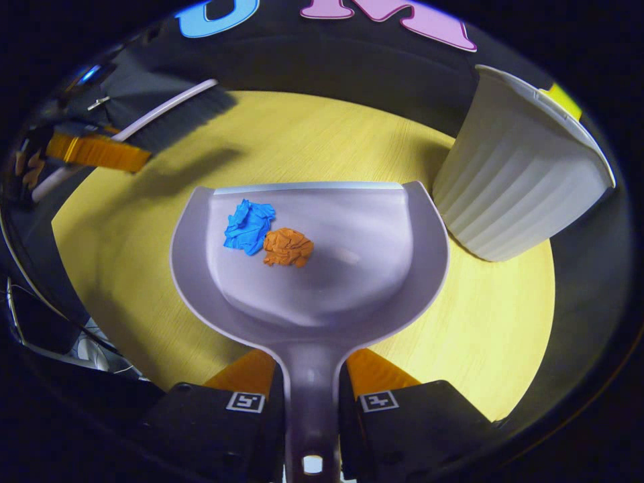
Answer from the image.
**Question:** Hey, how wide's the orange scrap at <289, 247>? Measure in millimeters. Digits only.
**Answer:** 41

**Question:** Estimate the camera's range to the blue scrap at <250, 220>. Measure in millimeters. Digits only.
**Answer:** 179

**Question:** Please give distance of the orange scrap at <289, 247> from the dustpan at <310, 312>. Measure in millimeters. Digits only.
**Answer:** 62

